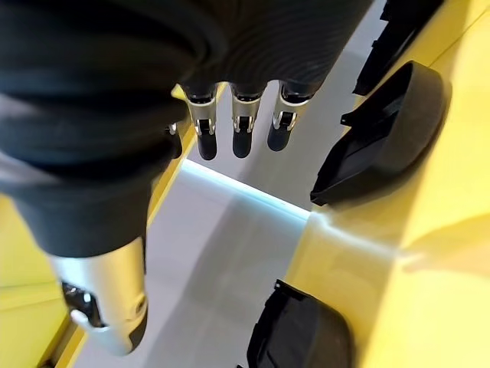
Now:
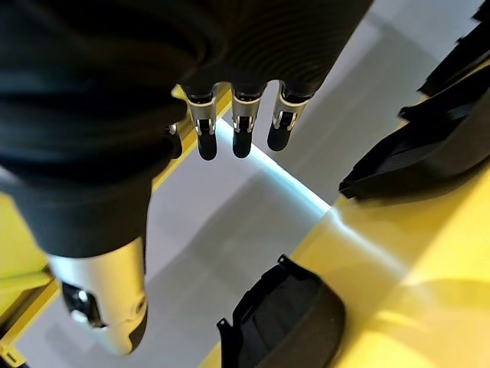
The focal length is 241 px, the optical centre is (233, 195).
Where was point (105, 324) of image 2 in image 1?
on the gripper
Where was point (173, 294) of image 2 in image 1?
[181, 347]
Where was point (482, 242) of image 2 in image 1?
[443, 228]
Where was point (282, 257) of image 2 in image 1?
[278, 282]
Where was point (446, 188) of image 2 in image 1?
[400, 181]
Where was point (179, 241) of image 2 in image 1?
[174, 288]
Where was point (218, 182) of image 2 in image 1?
[199, 218]
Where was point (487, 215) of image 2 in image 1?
[439, 201]
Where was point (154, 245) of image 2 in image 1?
[149, 301]
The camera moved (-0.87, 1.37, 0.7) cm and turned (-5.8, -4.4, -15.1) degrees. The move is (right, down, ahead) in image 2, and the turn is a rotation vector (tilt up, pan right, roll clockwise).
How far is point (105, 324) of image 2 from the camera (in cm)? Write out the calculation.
In image 1: it moves with the camera, so can't triangulate
Estimated depth ≈ 7.4 cm
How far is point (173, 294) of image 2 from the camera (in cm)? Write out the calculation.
In image 1: (181, 347)
Lens distortion: small
Without the rotation = (181, 347) rotated by (5.8, 4.4, 15.1) degrees = (170, 298)
Shift in y = 298 - 294 = 4 px, too small to triangulate
Estimated depth ≈ 71.5 cm
